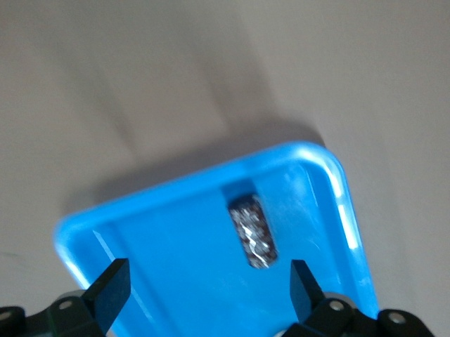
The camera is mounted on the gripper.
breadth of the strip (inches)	1.1
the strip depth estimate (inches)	8.9
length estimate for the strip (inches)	2.7
